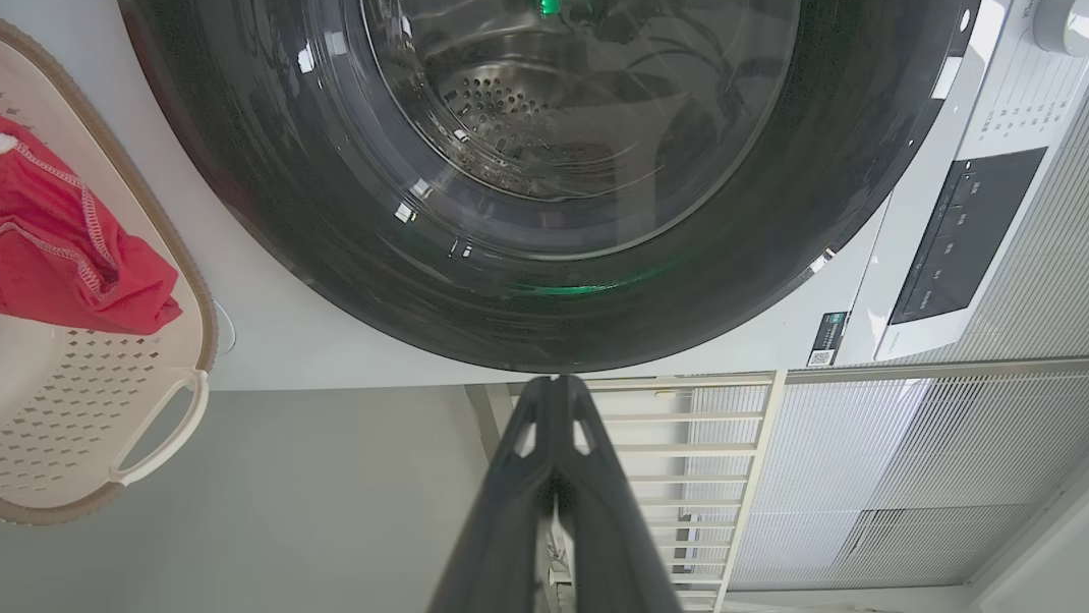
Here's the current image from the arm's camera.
What is the true length of the control panel, not its size in pixels? (Use "unknown" if it's out of view.) Answer: 13.2 cm
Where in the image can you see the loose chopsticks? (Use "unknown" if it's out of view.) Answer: unknown
